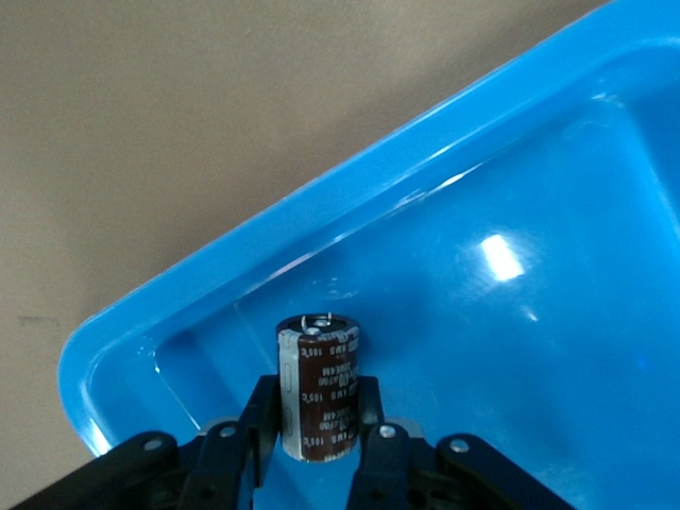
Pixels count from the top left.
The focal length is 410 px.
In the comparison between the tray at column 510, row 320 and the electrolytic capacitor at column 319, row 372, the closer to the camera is the electrolytic capacitor.
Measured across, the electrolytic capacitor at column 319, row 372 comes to 27 millimeters.
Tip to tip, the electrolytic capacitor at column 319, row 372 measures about 52 millimeters.
